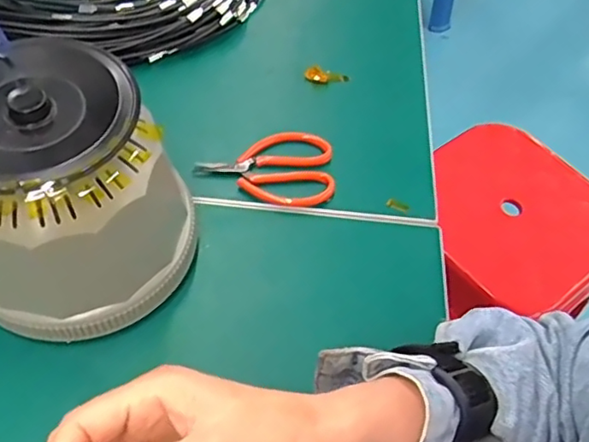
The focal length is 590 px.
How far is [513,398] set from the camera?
0.330 m

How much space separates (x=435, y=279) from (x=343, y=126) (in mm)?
186

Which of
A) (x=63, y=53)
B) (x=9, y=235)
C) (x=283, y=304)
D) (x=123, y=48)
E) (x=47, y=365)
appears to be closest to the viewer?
(x=9, y=235)

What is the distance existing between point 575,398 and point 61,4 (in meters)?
0.562

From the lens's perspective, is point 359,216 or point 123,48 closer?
point 359,216

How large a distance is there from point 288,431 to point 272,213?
245 mm

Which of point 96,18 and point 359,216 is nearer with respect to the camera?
point 359,216

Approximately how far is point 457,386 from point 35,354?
27.3 centimetres

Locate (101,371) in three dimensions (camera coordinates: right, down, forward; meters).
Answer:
(-0.130, 0.101, 0.396)

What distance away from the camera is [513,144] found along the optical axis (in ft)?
2.979

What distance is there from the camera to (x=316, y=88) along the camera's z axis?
0.578 meters

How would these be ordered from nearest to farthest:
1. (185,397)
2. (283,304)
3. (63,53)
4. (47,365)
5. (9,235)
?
1. (185,397)
2. (9,235)
3. (63,53)
4. (47,365)
5. (283,304)

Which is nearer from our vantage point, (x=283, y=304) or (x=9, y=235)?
(x=9, y=235)

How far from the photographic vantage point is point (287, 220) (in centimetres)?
47.3

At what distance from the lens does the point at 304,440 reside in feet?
0.822

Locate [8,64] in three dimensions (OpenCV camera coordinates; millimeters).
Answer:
(-170, -93, 350)

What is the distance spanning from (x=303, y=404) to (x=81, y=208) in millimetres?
165

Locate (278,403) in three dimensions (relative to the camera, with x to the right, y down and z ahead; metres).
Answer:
(-0.007, 0.081, 0.261)

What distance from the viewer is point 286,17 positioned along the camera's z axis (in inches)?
25.27

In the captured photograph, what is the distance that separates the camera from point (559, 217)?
86.2cm

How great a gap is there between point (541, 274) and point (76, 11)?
71.6 cm

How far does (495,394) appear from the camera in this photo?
33.4cm

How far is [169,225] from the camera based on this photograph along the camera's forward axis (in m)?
0.417
